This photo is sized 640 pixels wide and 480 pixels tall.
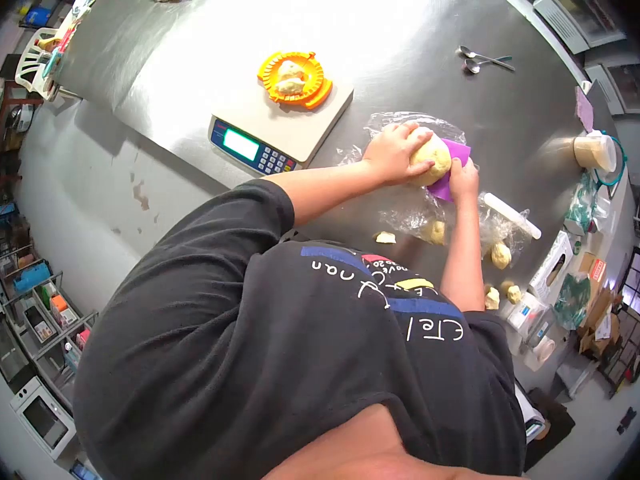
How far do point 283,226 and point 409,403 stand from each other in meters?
0.234

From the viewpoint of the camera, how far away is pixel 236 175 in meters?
0.471

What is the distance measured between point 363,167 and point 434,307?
0.246 metres

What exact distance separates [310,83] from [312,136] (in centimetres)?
9.7

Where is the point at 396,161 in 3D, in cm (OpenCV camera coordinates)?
(12.4, -12.7, 37.1)

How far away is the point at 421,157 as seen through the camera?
384 millimetres

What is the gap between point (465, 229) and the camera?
35.6cm

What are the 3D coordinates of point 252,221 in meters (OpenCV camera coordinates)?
(-0.070, -0.019, 0.249)

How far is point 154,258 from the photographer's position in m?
0.143

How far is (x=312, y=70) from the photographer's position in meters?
0.346

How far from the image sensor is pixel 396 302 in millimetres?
225

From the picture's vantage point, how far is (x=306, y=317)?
14.7 centimetres

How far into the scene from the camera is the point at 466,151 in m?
0.382

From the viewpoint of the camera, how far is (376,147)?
1.264 feet

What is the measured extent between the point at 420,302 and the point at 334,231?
27.4 cm

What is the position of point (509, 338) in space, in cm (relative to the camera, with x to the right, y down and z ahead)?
(70.6, 35.9, 65.0)
